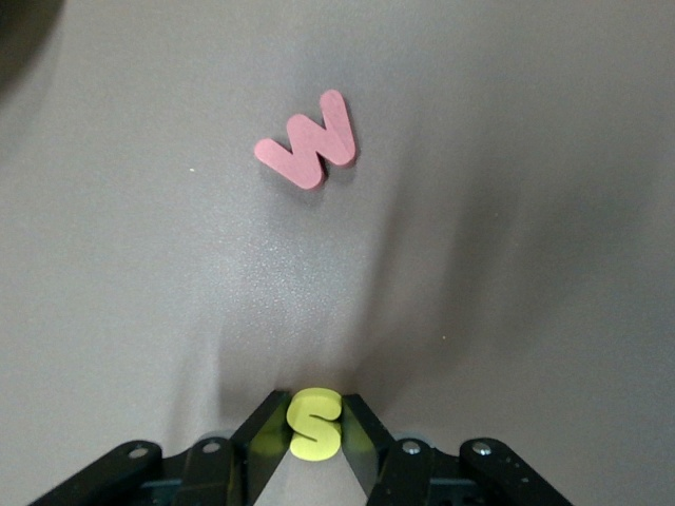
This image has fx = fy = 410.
Operator: Give the depth of the surface at (x=587, y=171) relative to the camera.
Robot: 0.141m.
Operator: Which is nearer to us in this shot, the surface at (x=479, y=466) or the surface at (x=164, y=233)?
Robot: The surface at (x=479, y=466).
Operator: Looking at this photo, what's the depth of the surface at (x=36, y=58)?
Robot: 0.151m.
Operator: distance camera the surface at (x=64, y=55)
Robot: 0.150m.
Operator: Depth to the surface at (x=597, y=458), please.
Robot: 0.147m.
Operator: Where along the depth axis is the surface at (x=630, y=117), counting from the camera?
Robot: 0.139m.
Operator: Calculate the distance from the surface at (x=64, y=55) to the surface at (x=630, y=117).
Robot: 0.203m.
